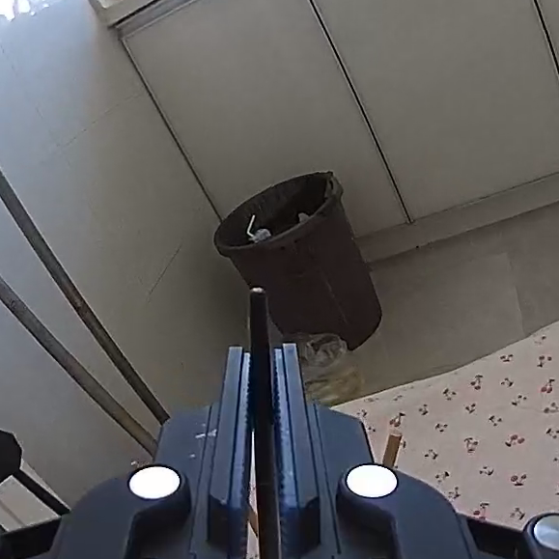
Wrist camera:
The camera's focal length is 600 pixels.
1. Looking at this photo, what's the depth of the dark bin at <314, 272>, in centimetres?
approximately 105.3 cm
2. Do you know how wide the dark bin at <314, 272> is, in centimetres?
approximately 21.6 cm
